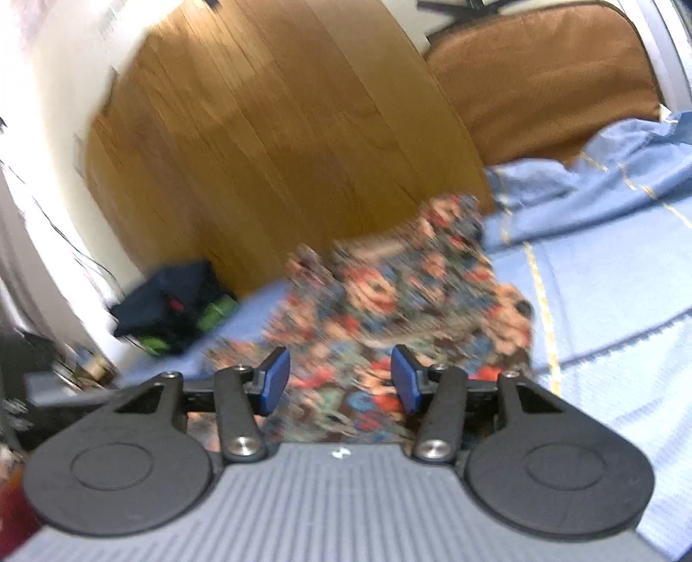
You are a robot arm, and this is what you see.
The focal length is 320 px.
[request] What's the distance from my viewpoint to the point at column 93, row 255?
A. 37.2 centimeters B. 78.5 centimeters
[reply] B
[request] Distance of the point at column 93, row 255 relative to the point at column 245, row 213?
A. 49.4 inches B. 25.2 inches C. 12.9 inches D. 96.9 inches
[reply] B
